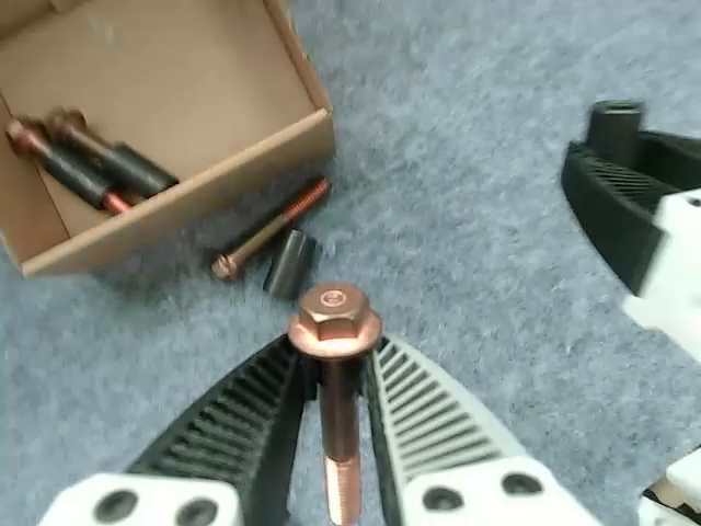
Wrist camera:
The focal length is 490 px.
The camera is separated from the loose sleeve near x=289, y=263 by 0.250 m.
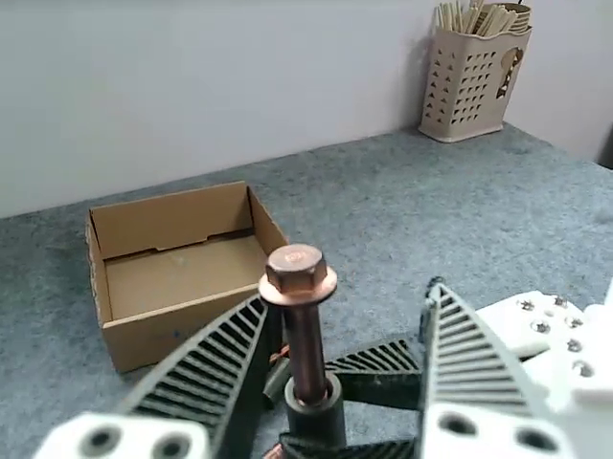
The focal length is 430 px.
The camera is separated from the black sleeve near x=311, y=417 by 0.128 m.
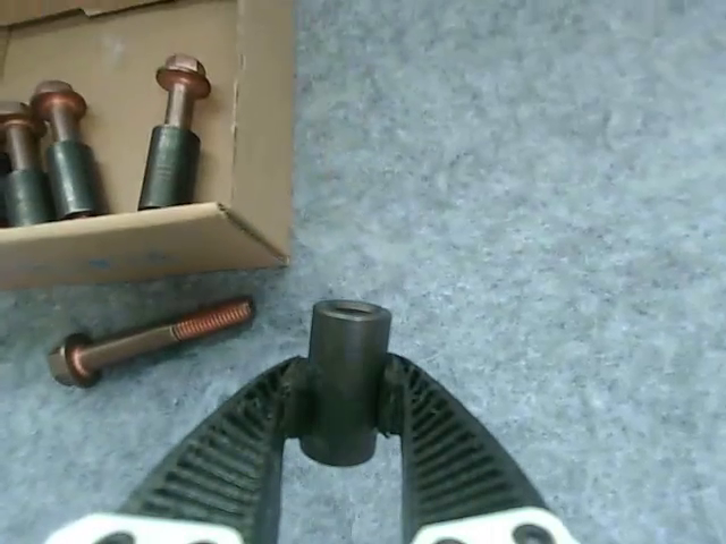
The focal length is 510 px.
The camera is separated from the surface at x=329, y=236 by 0.191 m.
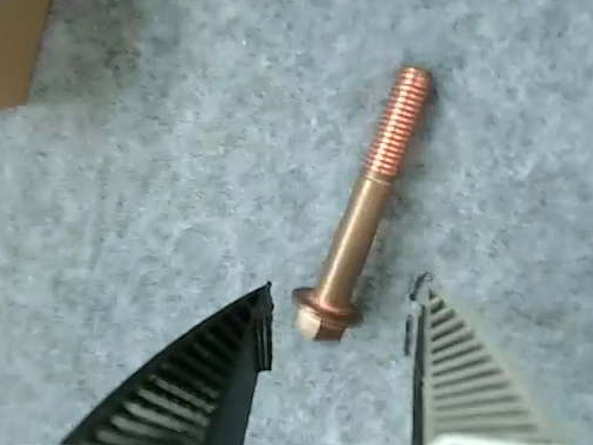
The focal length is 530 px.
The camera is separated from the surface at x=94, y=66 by 0.158 m.
